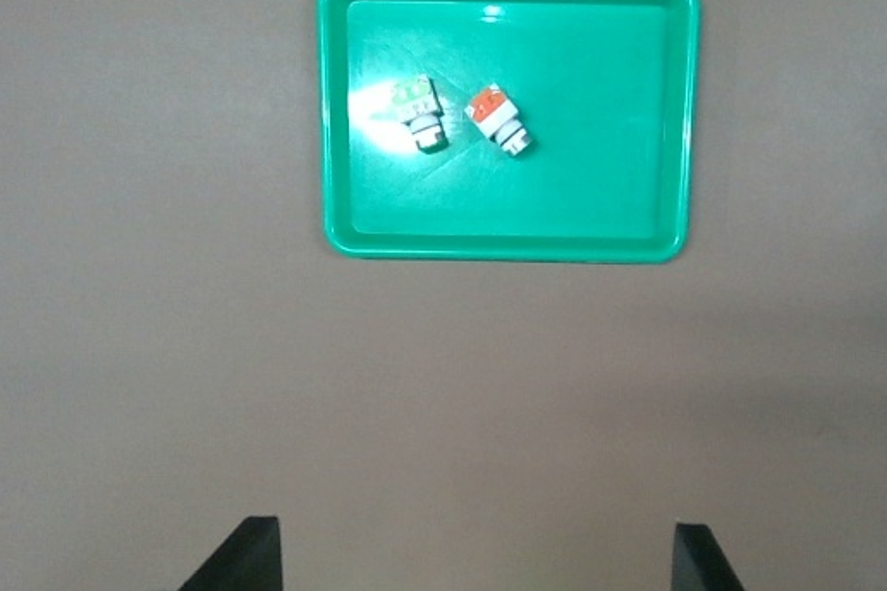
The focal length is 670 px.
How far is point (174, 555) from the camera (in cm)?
70.3
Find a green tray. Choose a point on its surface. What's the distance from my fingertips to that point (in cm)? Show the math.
Where the fingertips would meet: pixel (477, 563), depth ≈ 16.4 cm
Green tray: pixel (592, 50), depth ≈ 60.9 cm
Forward = object depth − fingertip depth = 60.9 − 16.4 = 44.5 cm
Right of the fingertips ≈ 7.7 cm
Down from the fingertips ≈ -30.1 cm
Total distance = √(forward² + right² + down²) = √(44.5² + 7.7² + (-30.1)²) = 54.3 cm
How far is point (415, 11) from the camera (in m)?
0.602
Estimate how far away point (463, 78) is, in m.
0.613
